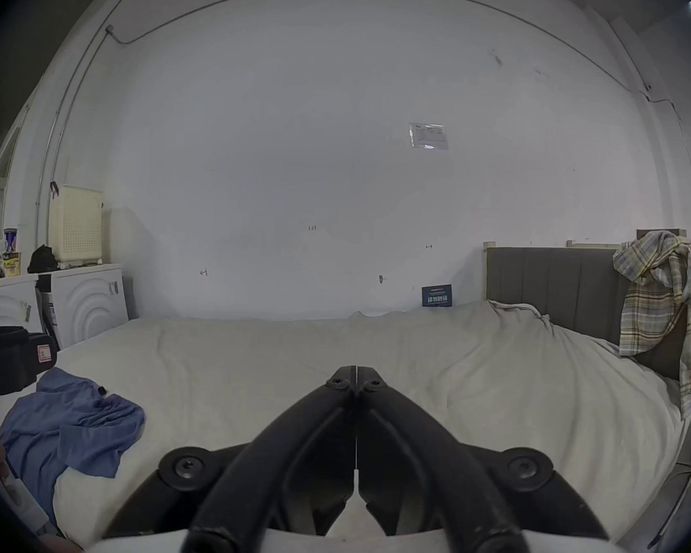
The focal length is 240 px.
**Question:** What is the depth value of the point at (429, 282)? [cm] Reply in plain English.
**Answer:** The estimated depth of the point at (429, 282) from the camera is 125.9 cm.

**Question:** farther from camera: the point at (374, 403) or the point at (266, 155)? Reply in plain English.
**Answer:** Between the point at (374, 403) and the point at (266, 155), the object deeper in the scene is the point at (266, 155).

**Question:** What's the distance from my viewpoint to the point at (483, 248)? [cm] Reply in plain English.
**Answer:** The camera is separated from the point at (483, 248) by 120.2 cm.

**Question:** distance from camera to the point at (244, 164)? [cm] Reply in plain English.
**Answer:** The camera is separated from the point at (244, 164) by 117.3 cm.

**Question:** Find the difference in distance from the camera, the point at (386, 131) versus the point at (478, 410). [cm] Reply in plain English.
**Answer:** Depth-wise, the point at (386, 131) exceeds the point at (478, 410) by 77.2 cm.

